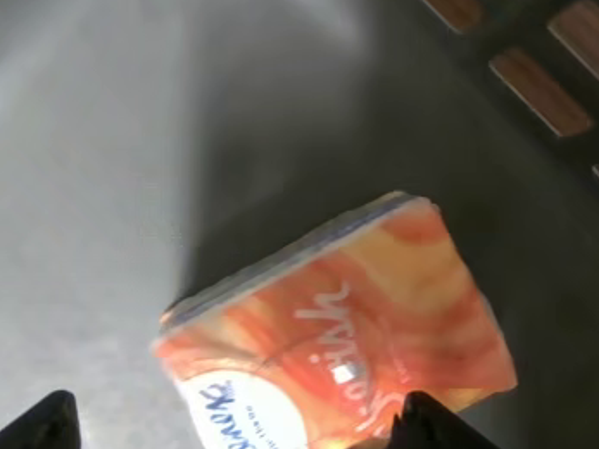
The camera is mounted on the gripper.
closer one? the spot at pixel (x=404, y=204) / the spot at pixel (x=556, y=280)
[A] the spot at pixel (x=404, y=204)
[B] the spot at pixel (x=556, y=280)
A
Is the spot at pixel (x=370, y=373) or is the spot at pixel (x=230, y=80) the farther one from the camera?
[A] the spot at pixel (x=230, y=80)
[B] the spot at pixel (x=370, y=373)
A
How far is the spot at pixel (x=12, y=215) from the spot at pixel (x=230, y=80)?
[A] 0.118 m
[B] 0.070 m
B
